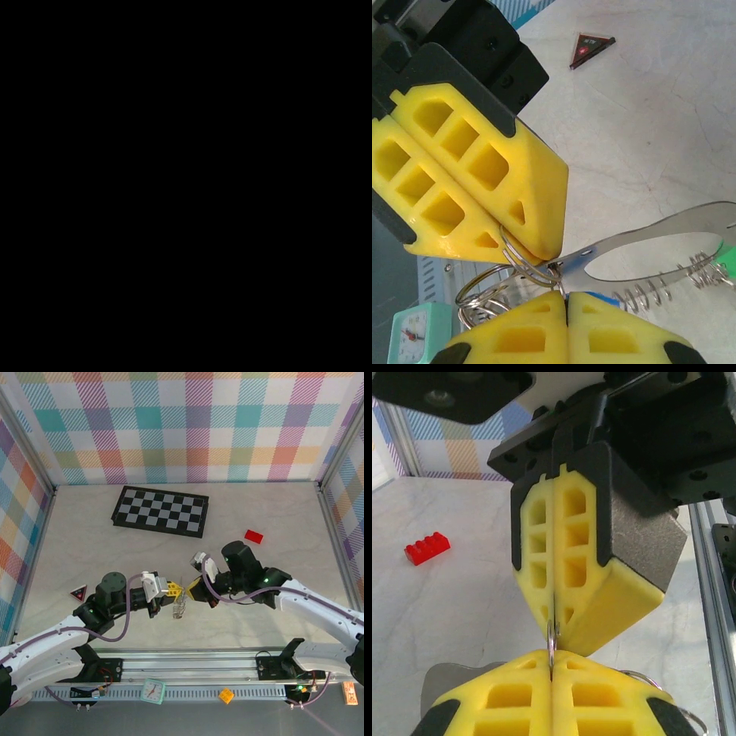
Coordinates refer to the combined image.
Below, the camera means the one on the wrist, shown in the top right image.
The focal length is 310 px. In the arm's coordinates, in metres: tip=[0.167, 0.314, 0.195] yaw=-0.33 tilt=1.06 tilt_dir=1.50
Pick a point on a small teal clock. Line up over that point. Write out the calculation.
Small teal clock: at (415, 338)
Spot straight below the gripper: (669, 350)
Gap right in the picture ≈ -0.245 m
Gap up in the picture ≈ 0.019 m
Picture right, in the arm's axes = (cos(yaw), sin(yaw)) = (cos(-0.33), sin(-0.33)) = (0.946, -0.324)
Picture up, in the arm's axes = (-sin(yaw), cos(yaw)) = (0.324, 0.946)
Move = gap right × picture right + gap up × picture up = -0.245 × (0.946, -0.324) + 0.019 × (0.324, 0.946) = (-0.226, 0.097) m
Target = tip + move = (0.167, 0.314) + (-0.226, 0.097) = (-0.059, 0.411) m
Length of the move = √((-0.226)² + 0.097²) = 0.246 m
Lined up before the move (within 0.02 m)? 0.246 ≥ 0.02, so no
